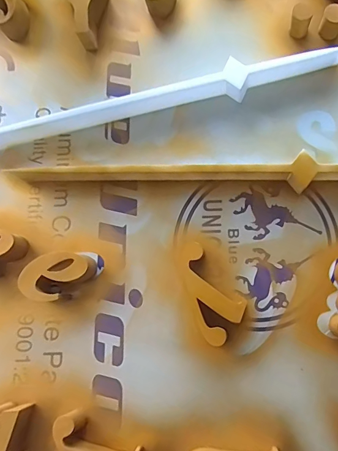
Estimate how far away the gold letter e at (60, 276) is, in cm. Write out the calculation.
Edges: (22, 294), (95, 253)
True span ≈ 11.6 cm
Span in pixels = sqrt((95 - 22)^2 + (294 - 253)^2) = 84 px
Focal length ≈ 370 px
Distance from the camera = focal length * true span / span in pixels = 370 * 11.6 / 84 = 51.1 cm
